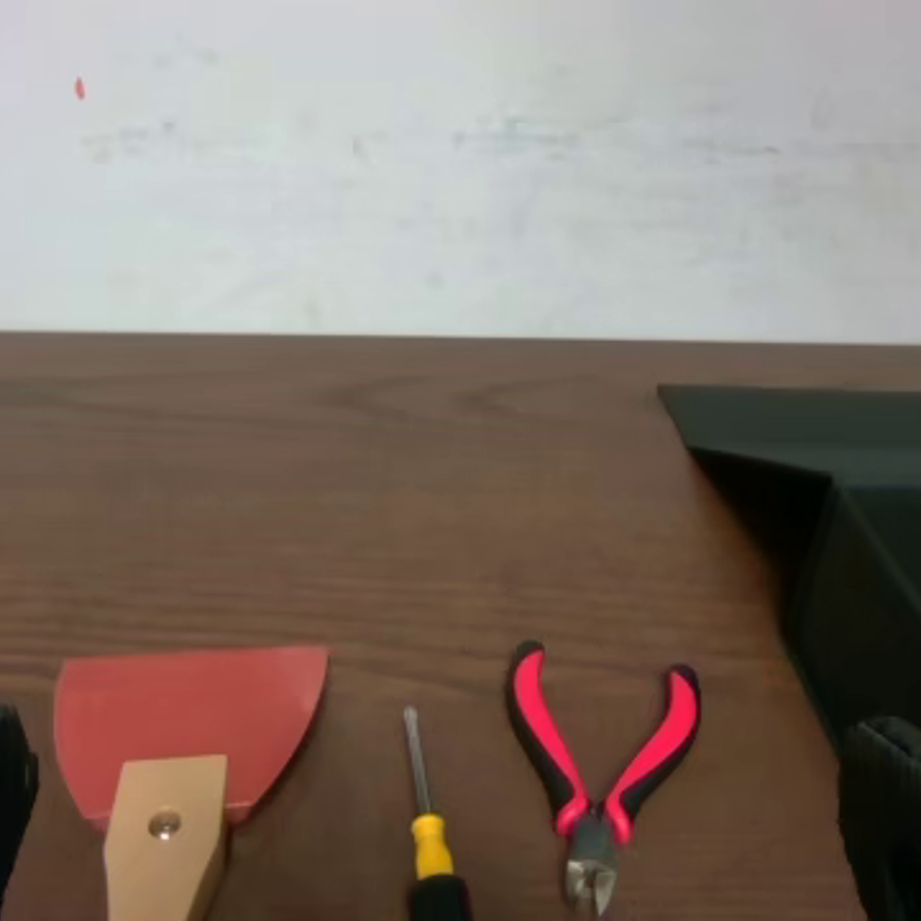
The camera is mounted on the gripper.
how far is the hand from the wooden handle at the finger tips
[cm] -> 19.8 cm.
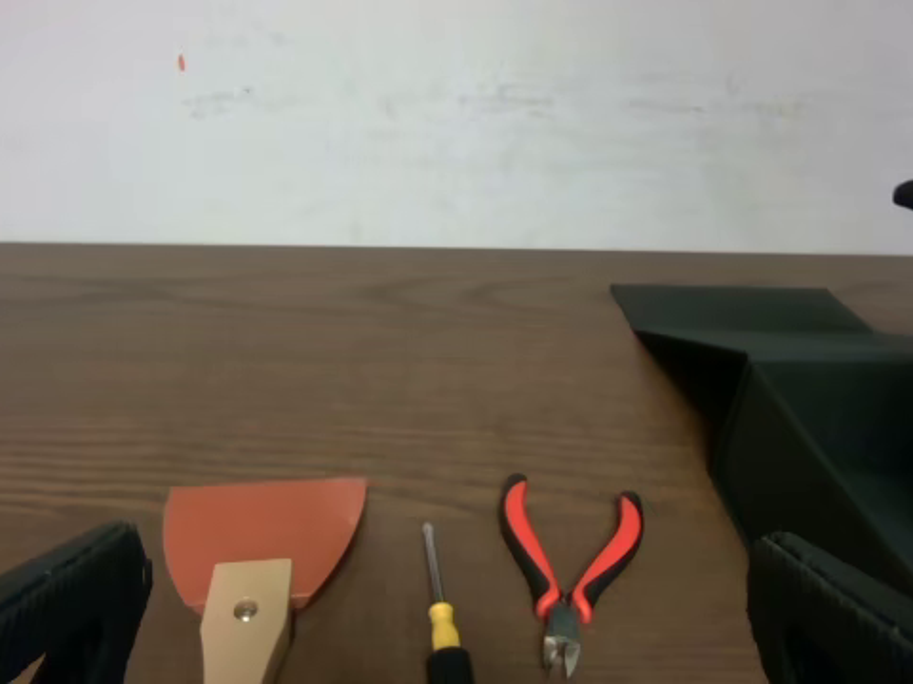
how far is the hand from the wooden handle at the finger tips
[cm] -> 20.0 cm.
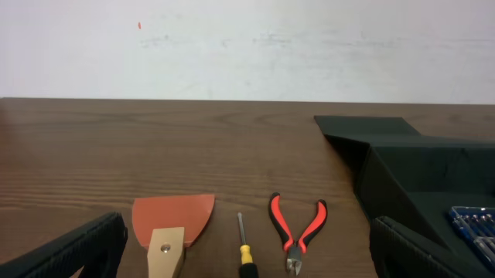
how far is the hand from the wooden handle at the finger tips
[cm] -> 20.0 cm.
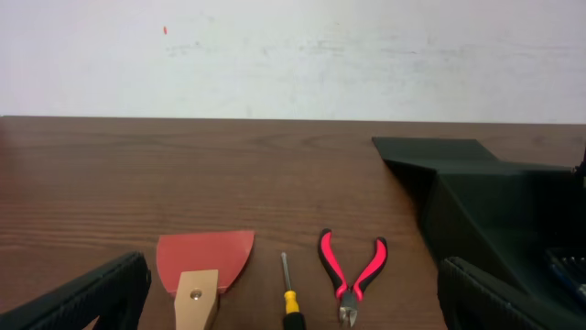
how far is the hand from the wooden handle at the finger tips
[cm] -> 19.9 cm.
